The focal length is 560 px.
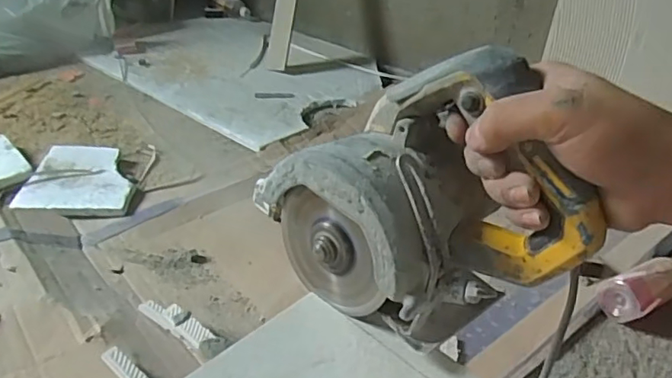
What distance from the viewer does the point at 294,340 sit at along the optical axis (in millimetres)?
346

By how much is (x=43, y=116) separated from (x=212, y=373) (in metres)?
1.199

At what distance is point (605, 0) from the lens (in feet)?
3.808

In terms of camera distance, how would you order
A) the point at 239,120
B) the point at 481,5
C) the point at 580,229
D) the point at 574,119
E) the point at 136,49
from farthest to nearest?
1. the point at 136,49
2. the point at 481,5
3. the point at 239,120
4. the point at 580,229
5. the point at 574,119

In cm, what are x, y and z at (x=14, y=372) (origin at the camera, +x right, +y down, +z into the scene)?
(-38.6, 22.0, 66.8)

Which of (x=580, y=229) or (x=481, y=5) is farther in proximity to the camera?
(x=481, y=5)

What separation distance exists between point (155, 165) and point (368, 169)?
94.8cm

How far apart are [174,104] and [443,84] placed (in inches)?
46.52

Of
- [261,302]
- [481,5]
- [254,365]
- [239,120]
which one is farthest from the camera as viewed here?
[481,5]

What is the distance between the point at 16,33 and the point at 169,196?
2.694ft

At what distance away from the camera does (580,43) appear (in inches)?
47.76

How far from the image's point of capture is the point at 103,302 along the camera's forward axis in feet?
2.664

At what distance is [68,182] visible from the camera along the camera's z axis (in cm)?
105.8

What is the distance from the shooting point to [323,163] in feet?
1.062

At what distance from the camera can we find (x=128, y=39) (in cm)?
169.8

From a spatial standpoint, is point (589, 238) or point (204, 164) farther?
point (204, 164)

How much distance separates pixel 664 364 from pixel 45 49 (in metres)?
1.636

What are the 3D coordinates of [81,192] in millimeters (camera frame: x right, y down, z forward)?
(-472, 6, 1034)

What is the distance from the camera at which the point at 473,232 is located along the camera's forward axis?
1.125ft

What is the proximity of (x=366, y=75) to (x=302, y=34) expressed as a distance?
0.324m

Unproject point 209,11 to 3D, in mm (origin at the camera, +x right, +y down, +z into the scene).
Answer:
(-437, -616, 1929)

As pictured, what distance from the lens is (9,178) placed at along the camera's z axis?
1.059m

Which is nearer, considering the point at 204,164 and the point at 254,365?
the point at 254,365
